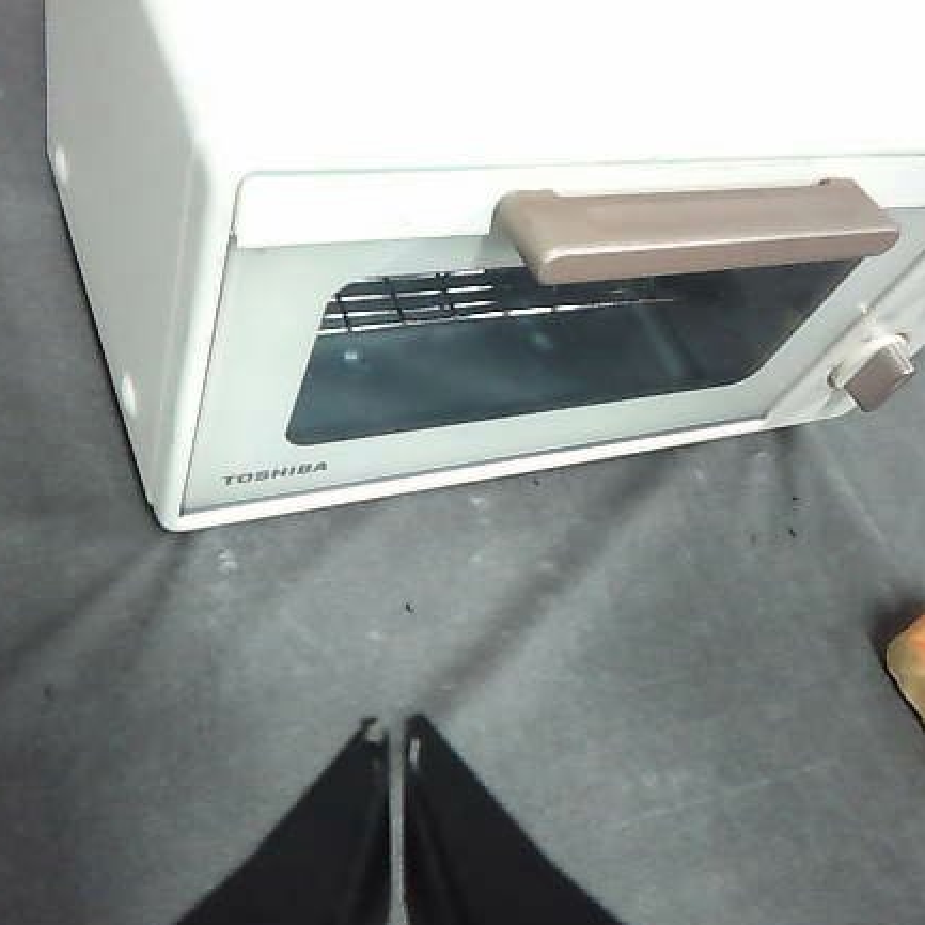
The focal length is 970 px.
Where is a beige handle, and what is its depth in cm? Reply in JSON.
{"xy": [569, 240], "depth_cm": 25.8}
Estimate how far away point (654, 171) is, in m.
0.279
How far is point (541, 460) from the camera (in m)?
0.435
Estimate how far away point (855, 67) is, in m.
0.325
